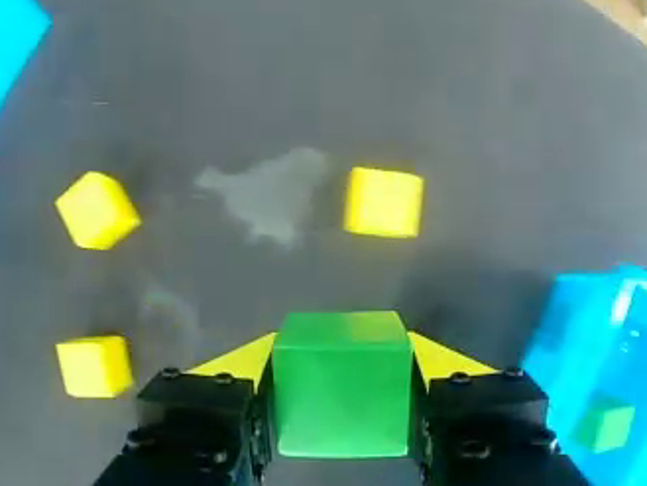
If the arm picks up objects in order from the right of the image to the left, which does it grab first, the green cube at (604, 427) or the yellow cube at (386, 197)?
the green cube
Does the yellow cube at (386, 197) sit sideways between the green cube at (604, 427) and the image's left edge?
yes
